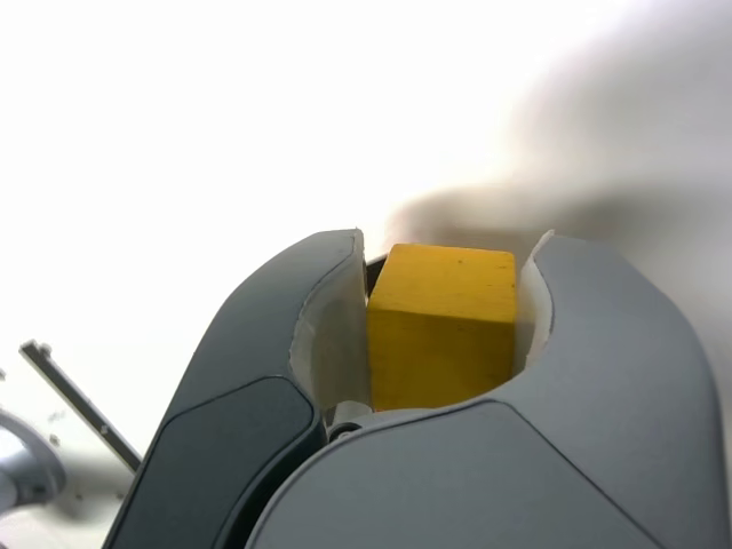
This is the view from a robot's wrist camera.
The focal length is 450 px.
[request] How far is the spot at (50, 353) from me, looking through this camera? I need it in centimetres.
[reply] 30.1
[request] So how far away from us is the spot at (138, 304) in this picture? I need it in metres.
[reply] 0.258
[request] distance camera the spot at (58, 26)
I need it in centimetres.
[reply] 19.3
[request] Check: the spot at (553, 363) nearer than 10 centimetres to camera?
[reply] yes
